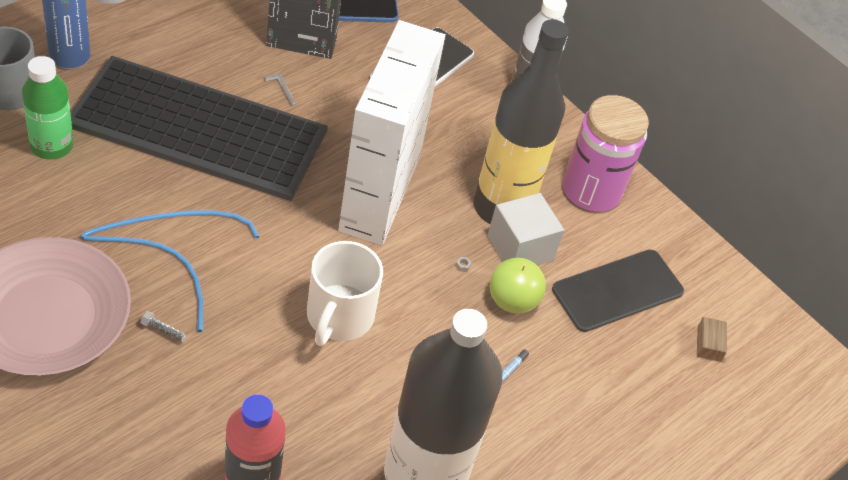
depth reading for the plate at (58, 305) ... 1.42 metres
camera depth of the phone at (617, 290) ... 1.54 metres
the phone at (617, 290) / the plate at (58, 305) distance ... 0.66 metres
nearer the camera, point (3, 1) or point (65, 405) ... point (65, 405)
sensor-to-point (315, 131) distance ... 1.62 metres
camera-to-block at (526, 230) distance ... 1.51 metres
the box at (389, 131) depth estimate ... 1.39 metres
